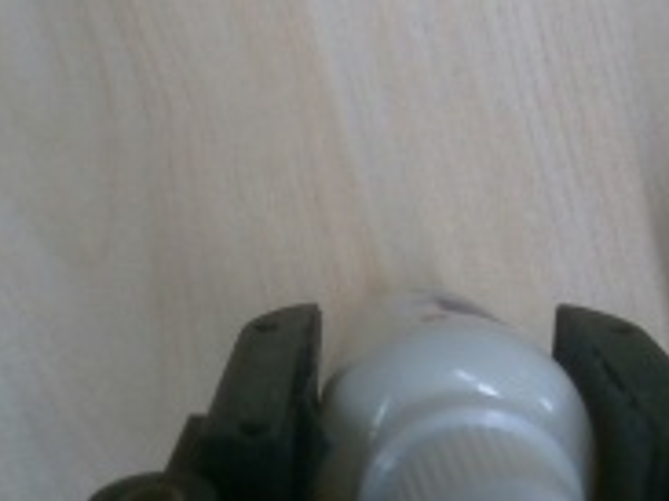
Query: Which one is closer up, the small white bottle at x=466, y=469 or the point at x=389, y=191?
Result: the small white bottle at x=466, y=469
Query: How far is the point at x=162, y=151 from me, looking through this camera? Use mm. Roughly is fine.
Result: 137 millimeters
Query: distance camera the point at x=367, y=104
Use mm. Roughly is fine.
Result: 138 millimeters
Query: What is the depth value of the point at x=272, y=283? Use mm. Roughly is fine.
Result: 139 millimeters
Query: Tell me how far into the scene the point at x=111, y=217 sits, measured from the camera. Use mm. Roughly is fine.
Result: 138 millimeters
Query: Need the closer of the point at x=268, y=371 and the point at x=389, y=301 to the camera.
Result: the point at x=268, y=371
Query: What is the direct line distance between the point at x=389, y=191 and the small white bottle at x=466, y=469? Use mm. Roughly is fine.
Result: 76 millimeters
